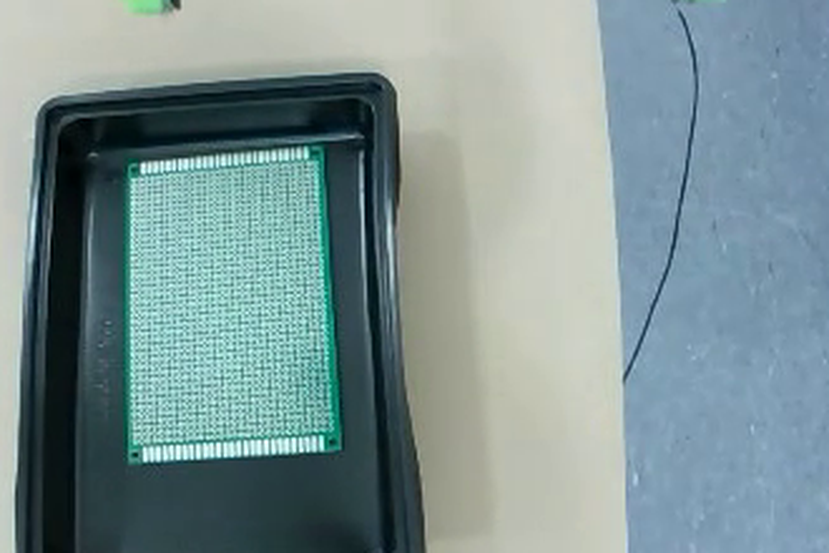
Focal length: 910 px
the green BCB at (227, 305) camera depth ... 33cm
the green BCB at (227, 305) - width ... 8cm
